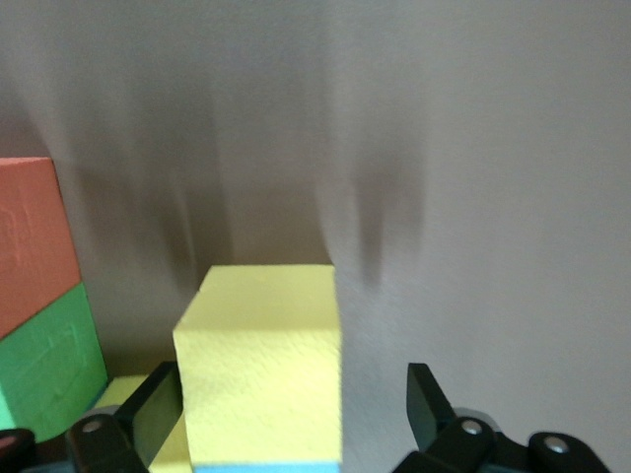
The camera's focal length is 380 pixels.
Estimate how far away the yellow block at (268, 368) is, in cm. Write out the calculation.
Physical size ~ 5.7 cm
Endpoints: (179, 370), (340, 368)
Size in pixels = sqrt((340 - 179)**2 + (370 - 368)**2) = 161 px
Depth = focal length * physical size / size in pixels = 380 * 5.7 / 161 = 13.5 cm
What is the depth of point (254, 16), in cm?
15.5
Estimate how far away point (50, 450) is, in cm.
10.2
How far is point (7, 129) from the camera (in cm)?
16.8
